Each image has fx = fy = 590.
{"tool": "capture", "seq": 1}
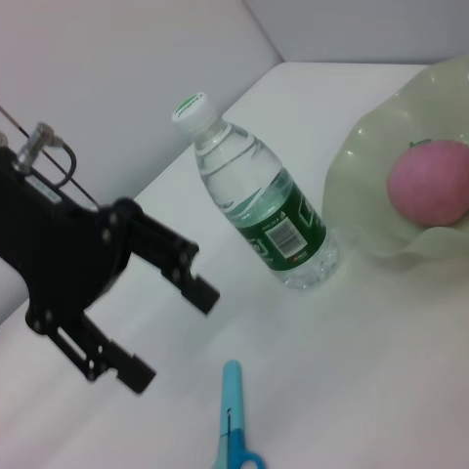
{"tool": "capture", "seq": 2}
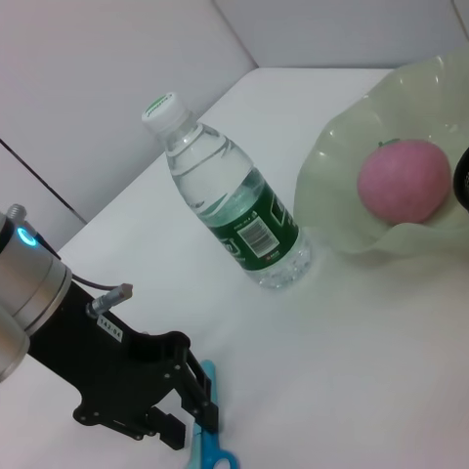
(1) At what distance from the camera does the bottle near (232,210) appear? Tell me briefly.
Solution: Depth: 44.2 centimetres.
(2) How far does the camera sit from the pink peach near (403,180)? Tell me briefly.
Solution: I'd say 41.8 centimetres.
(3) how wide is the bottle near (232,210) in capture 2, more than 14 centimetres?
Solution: No.
